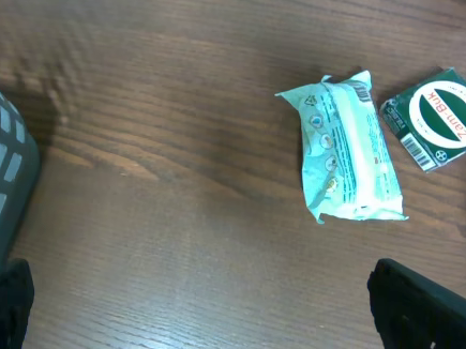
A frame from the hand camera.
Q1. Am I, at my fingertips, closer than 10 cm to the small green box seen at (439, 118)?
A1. No.

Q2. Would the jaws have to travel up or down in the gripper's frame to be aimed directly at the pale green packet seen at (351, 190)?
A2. down

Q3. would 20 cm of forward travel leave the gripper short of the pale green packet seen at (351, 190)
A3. No.

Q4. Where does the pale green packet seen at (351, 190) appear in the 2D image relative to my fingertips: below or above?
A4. Above.

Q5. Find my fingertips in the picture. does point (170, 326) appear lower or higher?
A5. Lower.

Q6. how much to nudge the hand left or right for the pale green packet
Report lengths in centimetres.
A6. right 11

